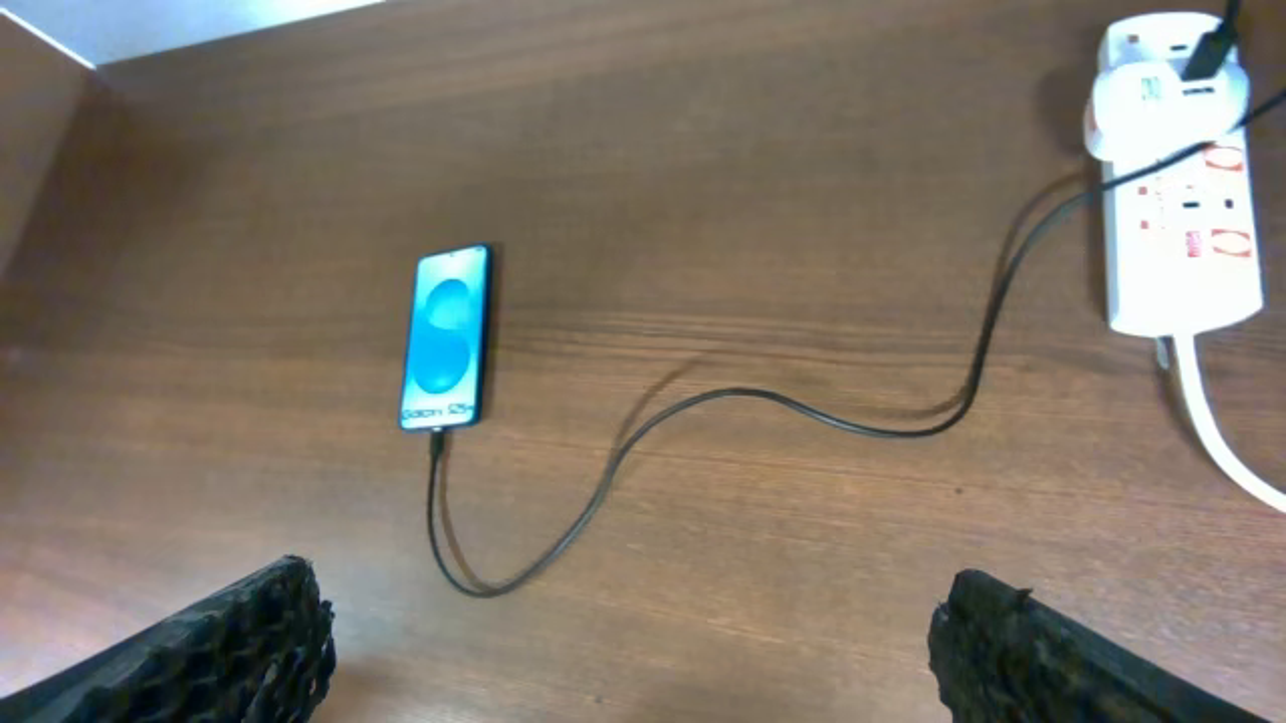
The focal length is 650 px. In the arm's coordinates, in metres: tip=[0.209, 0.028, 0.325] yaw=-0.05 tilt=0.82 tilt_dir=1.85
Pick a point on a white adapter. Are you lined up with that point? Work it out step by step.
White adapter: pixel (1186, 282)
Spot straight below the gripper: (819, 593)
Offset right in the picture ≈ 0.214 m
Offset up in the picture ≈ 0.165 m
Picture right, in the arm's axes = (cos(yaw), sin(yaw)) = (cos(-0.05), sin(-0.05)) = (0.999, -0.050)
Picture up, in the arm's axes = (-sin(yaw), cos(yaw)) = (0.050, 0.999)
Move = offset right * picture right + offset up * picture up = 0.214 * (0.999, -0.050) + 0.165 * (0.050, 0.999) = (0.222, 0.154) m
Target = tip + move = (0.209, 0.028) + (0.222, 0.154) = (0.431, 0.182) m
Distance to move = sqrt(0.222^2 + 0.154^2) = 0.270 m
Lined up (within 0.02 m)? 0.270 >= 0.02, so no
